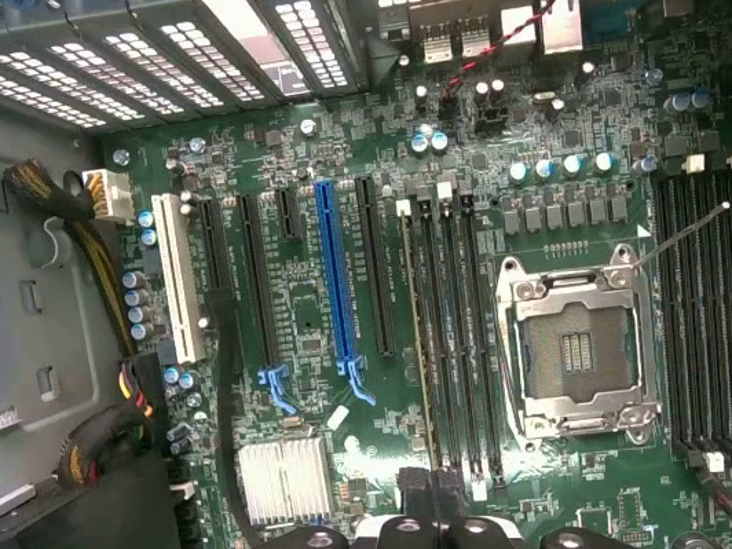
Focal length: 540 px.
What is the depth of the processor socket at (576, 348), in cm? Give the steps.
Physical span: about 8.5 cm
Edge pixels: (570, 269), (584, 434)
Span in the image = sqrt((584 - 570)^2 + (434 - 269)^2) = 166 px
Depth = focal length * physical span / span in the image = 540 * 8.5 / 166 = 27.7 cm
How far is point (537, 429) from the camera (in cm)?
28.0
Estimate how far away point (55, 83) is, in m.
0.214
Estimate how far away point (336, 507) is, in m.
0.296
